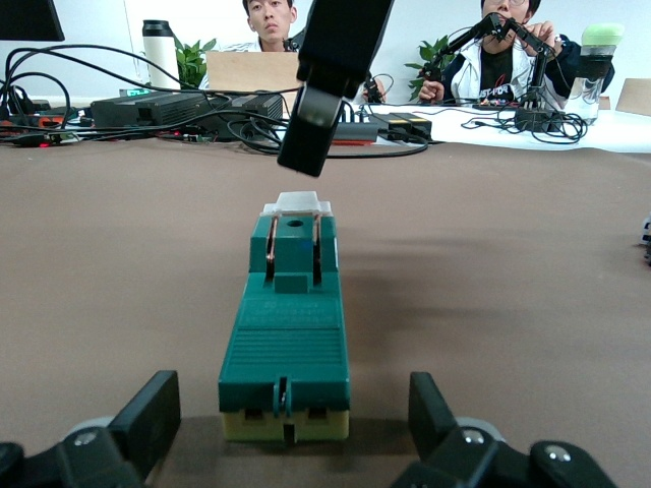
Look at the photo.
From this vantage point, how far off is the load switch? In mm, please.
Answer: 144 millimeters
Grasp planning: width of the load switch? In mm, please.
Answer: 43 millimeters
